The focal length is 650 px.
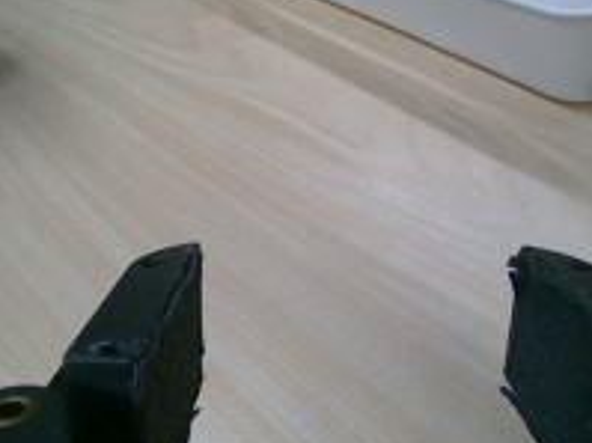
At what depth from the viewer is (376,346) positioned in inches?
7.98

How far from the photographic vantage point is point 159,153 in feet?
0.926

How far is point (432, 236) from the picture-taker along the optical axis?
0.706 feet

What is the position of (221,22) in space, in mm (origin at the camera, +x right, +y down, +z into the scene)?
(-35, -95, 312)

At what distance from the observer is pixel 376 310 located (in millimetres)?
209

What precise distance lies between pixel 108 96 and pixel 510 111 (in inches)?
7.41

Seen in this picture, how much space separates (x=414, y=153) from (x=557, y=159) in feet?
0.158

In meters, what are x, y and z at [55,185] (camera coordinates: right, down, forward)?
(-0.110, -0.016, 0.297)

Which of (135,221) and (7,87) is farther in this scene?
(7,87)

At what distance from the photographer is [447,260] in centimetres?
20.9

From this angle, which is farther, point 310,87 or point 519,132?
point 310,87

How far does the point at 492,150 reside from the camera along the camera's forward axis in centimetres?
22.4

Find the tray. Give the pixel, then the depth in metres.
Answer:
[557, 46], 0.191 metres

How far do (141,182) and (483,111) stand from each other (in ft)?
0.466

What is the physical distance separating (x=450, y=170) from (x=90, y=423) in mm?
177

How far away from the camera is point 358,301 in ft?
0.698

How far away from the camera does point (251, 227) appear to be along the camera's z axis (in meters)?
0.244

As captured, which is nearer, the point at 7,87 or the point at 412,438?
the point at 412,438
